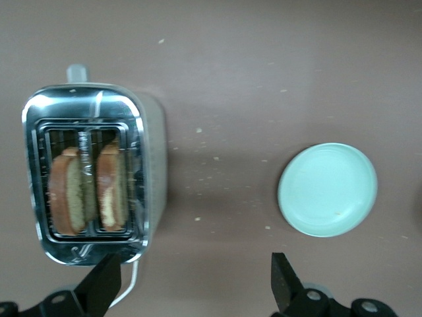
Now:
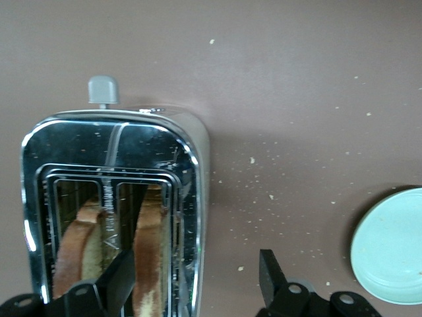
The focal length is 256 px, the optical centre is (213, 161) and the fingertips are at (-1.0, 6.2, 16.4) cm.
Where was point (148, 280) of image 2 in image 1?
[107, 180]
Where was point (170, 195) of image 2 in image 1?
[124, 137]
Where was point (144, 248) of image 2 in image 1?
[104, 163]
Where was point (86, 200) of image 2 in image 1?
[69, 146]
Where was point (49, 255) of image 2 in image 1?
[45, 184]
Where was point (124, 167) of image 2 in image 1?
[92, 118]
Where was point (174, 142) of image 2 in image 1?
[123, 100]
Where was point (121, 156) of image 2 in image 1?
[90, 111]
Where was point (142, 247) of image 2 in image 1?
[104, 162]
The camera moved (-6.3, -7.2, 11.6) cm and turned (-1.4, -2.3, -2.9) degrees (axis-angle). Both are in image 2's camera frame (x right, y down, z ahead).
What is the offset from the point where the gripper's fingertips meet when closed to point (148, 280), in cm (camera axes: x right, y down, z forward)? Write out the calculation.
Match in image 1: (107, 180)
Lens distortion: small
Without the rotation = (107, 180) rotated by (1.4, 2.3, 2.9) degrees = (118, 168)
Parallax in y = 168 − 280 = -112 px
Pixels from centre = 168 − 161 = 7 px
Depth = (focal length × move down − pixels from centre × move ahead) ÷ parallax = (256 × (-7.2) − 7 × 11.6) ÷ (-112) = (-1843.2 − 81.2) ÷ (-112) = -1924.4 ÷ (-112) = 17.2 cm
Right of the camera = (x − centre x) × depth ÷ focal length = (148 − 213) × 17.2 ÷ 256 = -4.4 cm
Down from the camera = (y − centre y) × depth ÷ focal length = (280 − 161) × 17.2 ÷ 256 = 8.0 cm
From the fingertips = (right, down, depth) − fingertips = (-4.4, 8.0, 17.2) − (-1.0, 6.2, 16.4) = (-3.4, 1.8, 0.8) cm
If I closed now, would that point be between the fingertips? maybe
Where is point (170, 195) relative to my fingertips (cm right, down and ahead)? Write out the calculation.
Match in image 1: (124, 137)
Lens distortion: small
Without the rotation = (124, 137) rotated by (1.4, 2.3, 2.9) degrees = (137, 127)
Parallax in y = 127 − 195 = -68 px
Pixels from centre = 127 − 161 = -34 px
Depth = (focal length × move down − pixels from centre × move ahead) ÷ parallax = (256 × (-7.2) − (-34) × 11.6) ÷ (-68) = (-1843.2 − (-394.4)) ÷ (-68) = -1448.8 ÷ (-68) = 21.3 cm
Right of the camera = (x − centre x) × depth ÷ focal length = (170 − 213) × 21.3 ÷ 256 = -3.6 cm
Down from the camera = (y − centre y) × depth ÷ focal length = (195 − 161) × 21.3 ÷ 256 = 2.8 cm
From the fingertips = (right, down, depth) − fingertips = (-3.6, 2.8, 21.3) − (-1.0, 6.2, 16.4) = (-2.6, -3.4, 4.9) cm
If I closed now, would that point be between the fingertips? no
